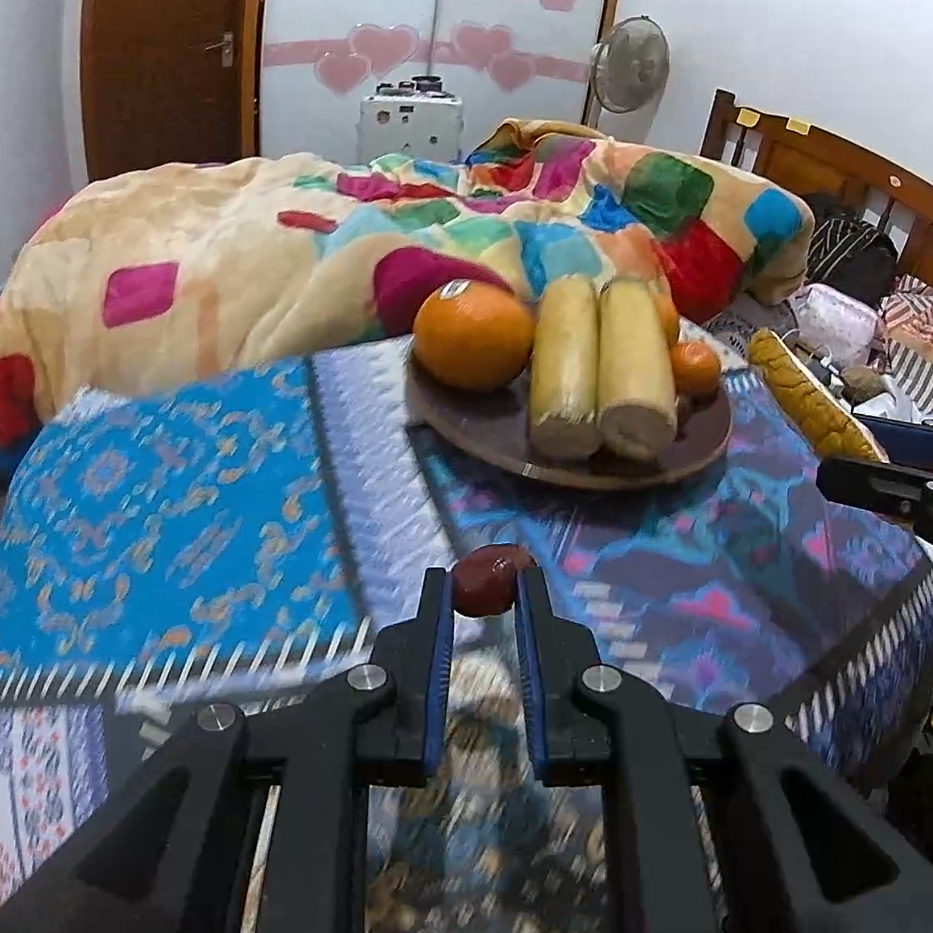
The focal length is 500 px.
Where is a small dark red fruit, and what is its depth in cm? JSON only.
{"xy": [493, 580], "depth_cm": 12.4}
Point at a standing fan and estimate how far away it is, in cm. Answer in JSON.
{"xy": [630, 64], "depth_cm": 131.3}
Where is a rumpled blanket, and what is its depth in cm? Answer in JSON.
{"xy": [325, 236], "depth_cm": 53.5}
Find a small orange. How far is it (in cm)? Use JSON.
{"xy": [695, 367], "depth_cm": 27.5}
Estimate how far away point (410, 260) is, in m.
0.454
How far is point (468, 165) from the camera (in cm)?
103.1
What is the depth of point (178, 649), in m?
0.156
